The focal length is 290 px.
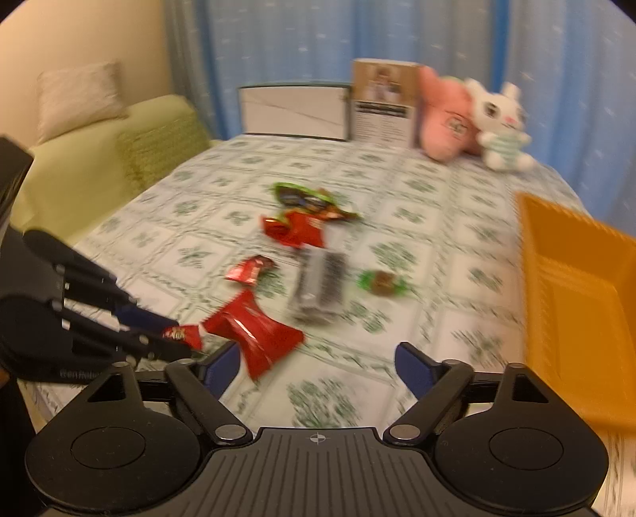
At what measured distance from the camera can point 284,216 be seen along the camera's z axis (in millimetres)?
353

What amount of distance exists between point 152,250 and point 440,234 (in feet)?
1.147

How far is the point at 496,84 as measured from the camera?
1.724 feet

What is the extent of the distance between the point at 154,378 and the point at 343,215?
0.968 feet

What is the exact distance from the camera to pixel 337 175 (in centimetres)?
45.0

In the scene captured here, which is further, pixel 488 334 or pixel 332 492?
pixel 488 334

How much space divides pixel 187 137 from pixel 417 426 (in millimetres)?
1399

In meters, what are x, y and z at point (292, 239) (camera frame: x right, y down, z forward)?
(-0.025, -0.037, 0.305)

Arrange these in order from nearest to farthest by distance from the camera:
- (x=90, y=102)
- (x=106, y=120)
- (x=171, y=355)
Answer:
(x=171, y=355)
(x=90, y=102)
(x=106, y=120)

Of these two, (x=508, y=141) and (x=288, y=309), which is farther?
(x=508, y=141)

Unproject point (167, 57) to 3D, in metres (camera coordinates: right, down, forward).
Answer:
(-0.842, -1.229, 1.184)

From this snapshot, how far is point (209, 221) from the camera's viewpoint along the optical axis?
0.370 meters

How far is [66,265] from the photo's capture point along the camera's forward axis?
15.3 cm

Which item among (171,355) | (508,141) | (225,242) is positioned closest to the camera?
(171,355)

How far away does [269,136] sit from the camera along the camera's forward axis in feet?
2.116

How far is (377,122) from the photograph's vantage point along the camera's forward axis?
1.819ft

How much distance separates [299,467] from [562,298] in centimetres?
32.9

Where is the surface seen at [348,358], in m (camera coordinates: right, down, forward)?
(0.024, 0.061, 0.213)

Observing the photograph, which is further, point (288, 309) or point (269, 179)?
point (269, 179)

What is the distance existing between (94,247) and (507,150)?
720mm

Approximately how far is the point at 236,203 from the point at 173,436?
38.6 cm

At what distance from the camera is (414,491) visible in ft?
0.129

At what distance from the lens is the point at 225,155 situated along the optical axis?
0.557 meters
